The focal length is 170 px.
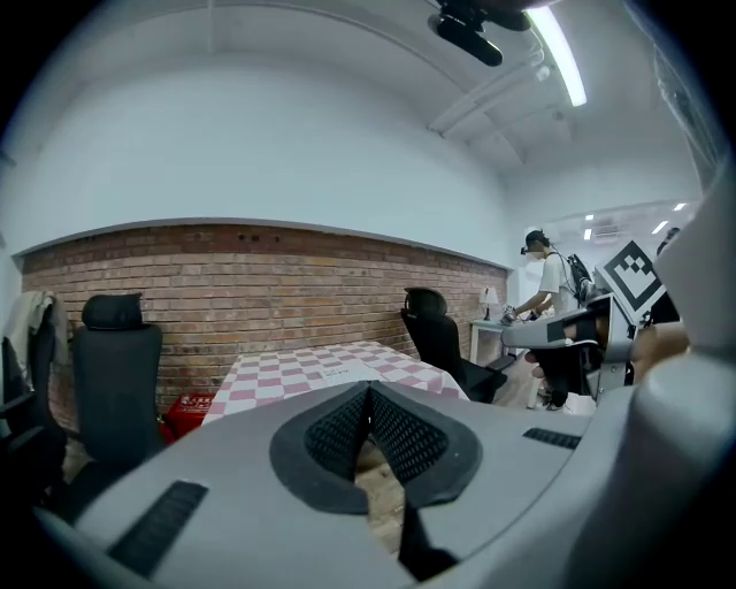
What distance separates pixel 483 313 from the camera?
6.373 ft

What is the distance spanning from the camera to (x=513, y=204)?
2.30m

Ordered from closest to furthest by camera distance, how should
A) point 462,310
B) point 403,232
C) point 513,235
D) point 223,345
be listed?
point 223,345 → point 403,232 → point 462,310 → point 513,235

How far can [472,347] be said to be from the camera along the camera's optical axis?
174.5 cm

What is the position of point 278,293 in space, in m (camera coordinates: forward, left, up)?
(0.878, 0.482, 0.008)

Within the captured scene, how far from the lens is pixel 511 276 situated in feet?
7.70

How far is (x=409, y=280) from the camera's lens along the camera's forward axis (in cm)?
132.6

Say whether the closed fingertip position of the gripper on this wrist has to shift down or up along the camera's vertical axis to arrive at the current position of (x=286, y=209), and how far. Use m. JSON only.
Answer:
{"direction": "up", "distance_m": 0.482}

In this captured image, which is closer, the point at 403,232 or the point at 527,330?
the point at 527,330

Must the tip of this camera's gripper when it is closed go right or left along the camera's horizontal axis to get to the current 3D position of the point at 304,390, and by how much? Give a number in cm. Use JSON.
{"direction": "left", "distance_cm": 21.6}

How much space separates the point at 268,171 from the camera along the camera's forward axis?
714mm

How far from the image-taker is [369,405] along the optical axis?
0.319 feet

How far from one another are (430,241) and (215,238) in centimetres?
139.9

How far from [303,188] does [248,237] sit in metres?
0.39

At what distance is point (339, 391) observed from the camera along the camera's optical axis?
0.304 feet

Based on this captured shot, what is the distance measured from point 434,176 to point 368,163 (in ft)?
2.31

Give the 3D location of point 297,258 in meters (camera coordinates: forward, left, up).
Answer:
(0.927, 0.399, 0.209)

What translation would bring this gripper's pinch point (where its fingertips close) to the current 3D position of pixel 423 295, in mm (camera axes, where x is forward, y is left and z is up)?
(839, -305, 55)

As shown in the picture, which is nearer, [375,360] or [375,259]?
[375,360]

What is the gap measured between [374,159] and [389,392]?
4.505 ft

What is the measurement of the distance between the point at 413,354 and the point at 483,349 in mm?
1290

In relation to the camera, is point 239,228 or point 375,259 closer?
point 239,228

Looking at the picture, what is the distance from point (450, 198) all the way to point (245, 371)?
1971 mm

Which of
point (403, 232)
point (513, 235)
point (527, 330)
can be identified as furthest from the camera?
point (513, 235)

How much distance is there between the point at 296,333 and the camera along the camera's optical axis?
3.015 feet

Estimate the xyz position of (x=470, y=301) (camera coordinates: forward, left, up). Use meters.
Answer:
(1.775, -1.148, -0.074)

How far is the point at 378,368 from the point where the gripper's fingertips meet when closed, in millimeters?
631
